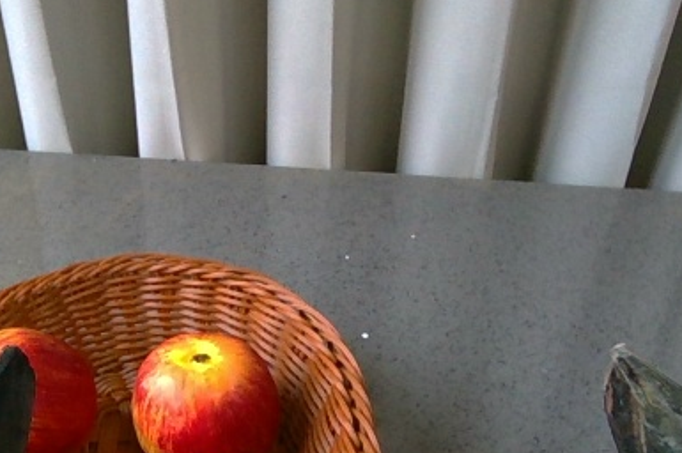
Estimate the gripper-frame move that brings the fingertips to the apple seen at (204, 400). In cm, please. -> Left 2.9 cm; down 16.1 cm; forward 16.1 cm.
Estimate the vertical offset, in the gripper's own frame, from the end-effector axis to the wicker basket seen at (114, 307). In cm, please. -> Down 18.7 cm.
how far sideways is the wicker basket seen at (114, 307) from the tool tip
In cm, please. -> Left 8.9 cm.
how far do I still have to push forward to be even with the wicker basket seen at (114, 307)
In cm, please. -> ~26.8 cm.
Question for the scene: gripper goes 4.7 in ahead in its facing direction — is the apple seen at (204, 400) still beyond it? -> Yes.
